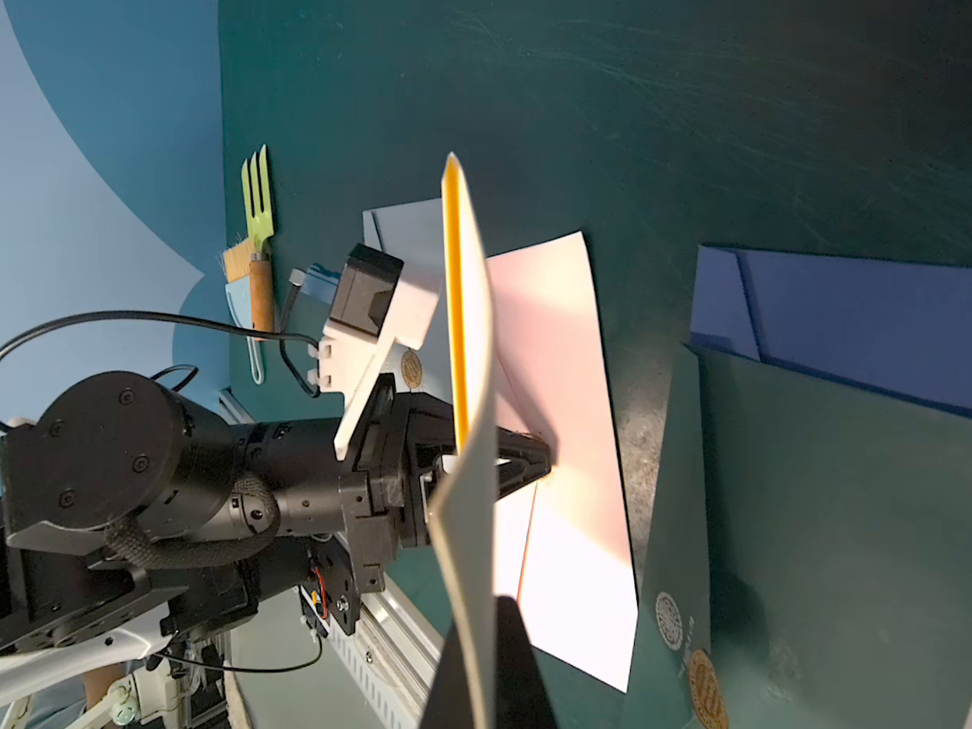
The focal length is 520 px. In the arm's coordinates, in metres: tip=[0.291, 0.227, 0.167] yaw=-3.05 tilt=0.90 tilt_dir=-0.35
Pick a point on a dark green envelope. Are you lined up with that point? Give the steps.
Dark green envelope: pixel (855, 544)
Spot straight below the gripper: (784, 442)
Offset right in the picture ≈ 0.024 m
Offset up in the picture ≈ -0.028 m
Picture right, in the arm's axes = (cos(yaw), sin(yaw)) = (cos(-3.05), sin(-3.05)) = (-0.996, -0.091)
Picture up, in the arm's axes = (-sin(yaw), cos(yaw)) = (0.091, -0.996)
Move = offset right × picture right + offset up × picture up = 0.024 × (-0.996, -0.091) + (-0.028) × (0.091, -0.996) = (-0.026, 0.026) m
Target = tip + move = (0.291, 0.227) + (-0.026, 0.026) = (0.265, 0.253) m
Distance to move = √((-0.026)² + 0.026²) = 0.037 m
Lined up (within 0.02 m)? 0.037 ≥ 0.02, so no
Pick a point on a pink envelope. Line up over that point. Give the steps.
Pink envelope: pixel (563, 349)
Spot straight below the gripper: (784, 442)
Offset right in the picture ≈ -0.108 m
Offset up in the picture ≈ 0.021 m
Picture right, in the arm's axes = (cos(yaw), sin(yaw)) = (cos(-3.05), sin(-3.05)) = (-0.996, -0.091)
Picture up, in the arm's axes = (-sin(yaw), cos(yaw)) = (0.091, -0.996)
Move = offset right × picture right + offset up × picture up = -0.108 × (-0.996, -0.091) + 0.021 × (0.091, -0.996) = (0.109, -0.011) m
Target = tip + move = (0.291, 0.227) + (0.109, -0.011) = (0.400, 0.216) m
Distance to move = √(0.109² + (-0.011)²) = 0.110 m
Lined up already (within 0.02 m)? 0.110 ≥ 0.02, so no
